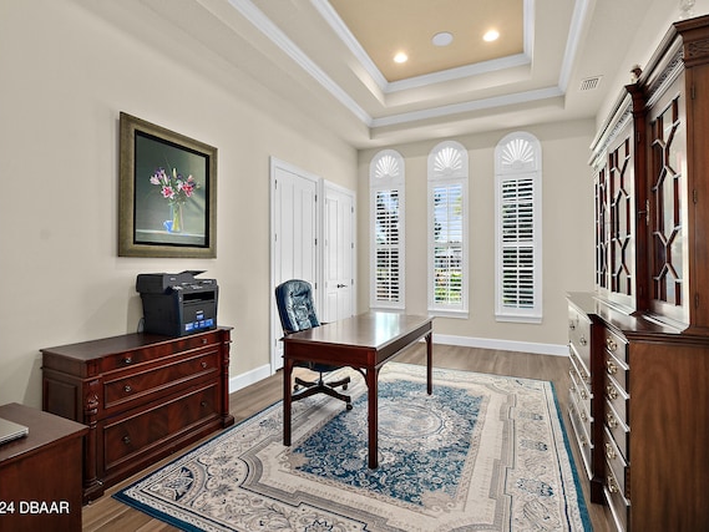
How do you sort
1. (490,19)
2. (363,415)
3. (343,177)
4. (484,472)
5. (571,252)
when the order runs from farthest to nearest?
(343,177)
(571,252)
(490,19)
(363,415)
(484,472)

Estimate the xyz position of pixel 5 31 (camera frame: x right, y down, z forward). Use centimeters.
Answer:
(-196, -132, 219)

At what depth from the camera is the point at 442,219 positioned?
5.74 m

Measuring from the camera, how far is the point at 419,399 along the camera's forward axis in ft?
11.4

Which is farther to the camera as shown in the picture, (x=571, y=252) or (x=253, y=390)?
(x=571, y=252)

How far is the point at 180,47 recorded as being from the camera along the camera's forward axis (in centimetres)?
322

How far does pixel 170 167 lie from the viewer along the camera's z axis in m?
3.14

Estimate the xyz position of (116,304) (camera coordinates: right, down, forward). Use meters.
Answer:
(-1.72, 0.28, 2.78)

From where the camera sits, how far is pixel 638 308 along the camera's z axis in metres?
1.97

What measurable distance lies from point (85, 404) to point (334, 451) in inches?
58.6

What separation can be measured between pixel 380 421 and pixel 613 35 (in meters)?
3.76

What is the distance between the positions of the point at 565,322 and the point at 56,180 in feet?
18.2

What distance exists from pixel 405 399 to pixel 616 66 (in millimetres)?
3831

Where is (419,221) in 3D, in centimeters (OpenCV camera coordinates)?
(103, -71, 591)

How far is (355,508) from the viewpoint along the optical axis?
6.41 feet

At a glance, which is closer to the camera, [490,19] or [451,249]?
[490,19]

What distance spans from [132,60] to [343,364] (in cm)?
274

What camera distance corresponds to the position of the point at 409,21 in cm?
371

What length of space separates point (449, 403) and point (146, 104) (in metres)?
3.55

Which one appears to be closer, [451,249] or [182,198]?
[182,198]

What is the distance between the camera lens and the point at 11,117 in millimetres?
2215

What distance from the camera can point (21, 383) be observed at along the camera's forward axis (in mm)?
2247

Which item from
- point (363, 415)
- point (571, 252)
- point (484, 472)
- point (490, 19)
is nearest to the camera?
point (484, 472)
